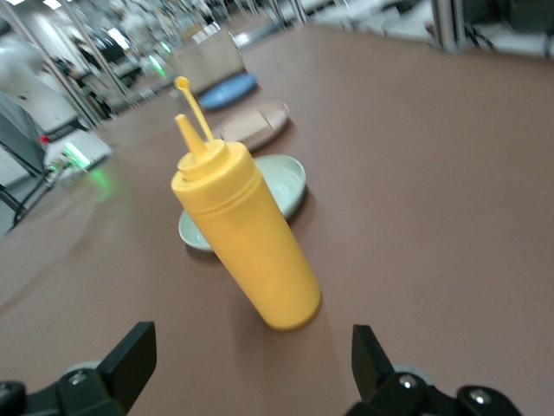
In this image, which way should the gripper move vertically to get farther from the yellow squeeze bottle? Answer up or down.
Down
Would a 2.1cm forward shift leave the gripper's fingertips short of the yellow squeeze bottle?
Yep
From the camera's viewpoint, is the gripper to the left of the nozzle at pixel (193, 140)?
Nope
Based on the image, should the gripper go left or right to retreat from the yellow squeeze bottle?
Right
